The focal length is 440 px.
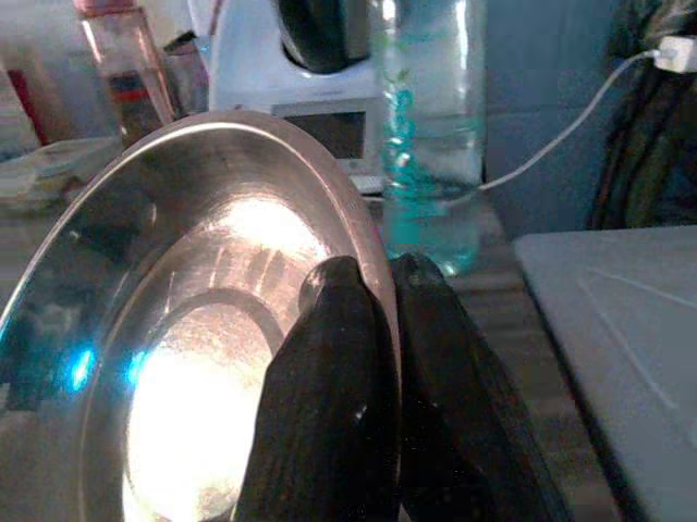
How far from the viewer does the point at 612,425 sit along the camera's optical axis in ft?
0.615

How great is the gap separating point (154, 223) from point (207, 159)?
0.044m

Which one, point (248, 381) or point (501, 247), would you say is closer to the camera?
point (248, 381)

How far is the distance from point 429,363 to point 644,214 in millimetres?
664

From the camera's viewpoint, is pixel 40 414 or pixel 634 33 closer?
pixel 40 414

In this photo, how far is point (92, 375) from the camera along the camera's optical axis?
17.2 centimetres

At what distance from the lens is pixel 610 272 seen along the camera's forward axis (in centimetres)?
28.8

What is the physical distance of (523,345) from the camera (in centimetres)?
23.3

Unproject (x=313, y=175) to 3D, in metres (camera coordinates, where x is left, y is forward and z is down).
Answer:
(0.008, 0.100, -0.018)

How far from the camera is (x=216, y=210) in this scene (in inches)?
6.29

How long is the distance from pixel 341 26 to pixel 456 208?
25.3cm

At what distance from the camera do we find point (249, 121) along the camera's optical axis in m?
0.118

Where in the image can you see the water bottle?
(427, 131)

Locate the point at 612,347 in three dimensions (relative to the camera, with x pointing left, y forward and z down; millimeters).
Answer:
(-135, 227, 47)

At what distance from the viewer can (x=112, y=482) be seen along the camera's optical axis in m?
0.159

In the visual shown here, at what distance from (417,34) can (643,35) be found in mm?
437

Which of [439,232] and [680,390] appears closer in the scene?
[680,390]

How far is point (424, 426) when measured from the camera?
61 mm
